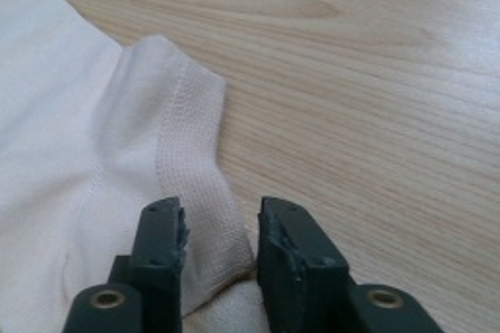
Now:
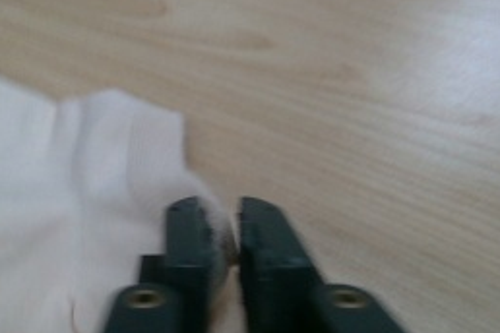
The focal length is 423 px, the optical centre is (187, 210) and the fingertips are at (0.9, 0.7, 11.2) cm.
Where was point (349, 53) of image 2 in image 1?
[429, 16]
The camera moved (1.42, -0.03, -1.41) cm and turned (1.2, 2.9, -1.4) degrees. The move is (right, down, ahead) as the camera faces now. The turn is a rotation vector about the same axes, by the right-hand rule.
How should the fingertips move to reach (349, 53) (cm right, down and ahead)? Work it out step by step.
Match in image 1: (429, 16)
Lens distortion: small
Without the rotation = (429, 16) rotated by (-1.2, -2.9, 1.4) degrees = (404, 37)
Parallax in x = 404 - 349 = 55 px
Pixels from centre = 404 - 187 = 217 px
Depth = (focal length × move right - pixels from centre × move ahead) / parallax = (423 × 1.42 - 217 × (-1.41)) / 55 = (600.66 - (-305.97)) / 55 = 906.63 / 55 = 16.5 cm
Right of the camera = (x - centre x) × depth / focal length = (349 - 187) × 16.5 / 423 = 6.3 cm
Down from the camera = (y - centre y) × depth / focal length = (53 - 210) × 16.5 / 423 = -6.1 cm
From the fingertips = (right, down, depth) - fingertips = (6.3, -6.1, 16.5) - (0.9, 0.7, 11.2) = (5.4, -6.8, 5.3) cm
Between the fingers? no
